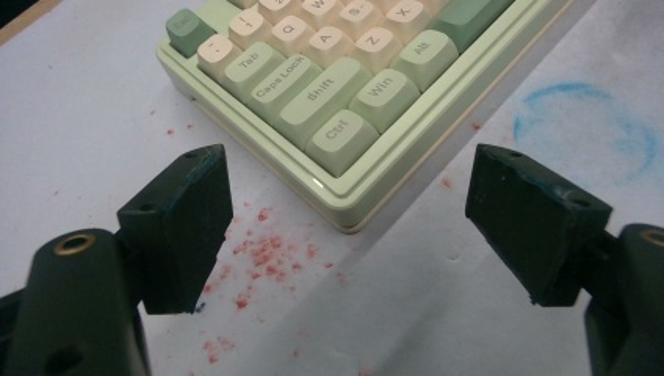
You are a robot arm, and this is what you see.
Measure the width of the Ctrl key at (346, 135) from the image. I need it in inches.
0.9 in
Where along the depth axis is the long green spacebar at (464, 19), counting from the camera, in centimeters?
13.0 cm
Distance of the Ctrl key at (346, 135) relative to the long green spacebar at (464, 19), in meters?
0.066 m
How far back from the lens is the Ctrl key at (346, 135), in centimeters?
11.8 cm
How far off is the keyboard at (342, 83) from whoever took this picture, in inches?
5.1 in
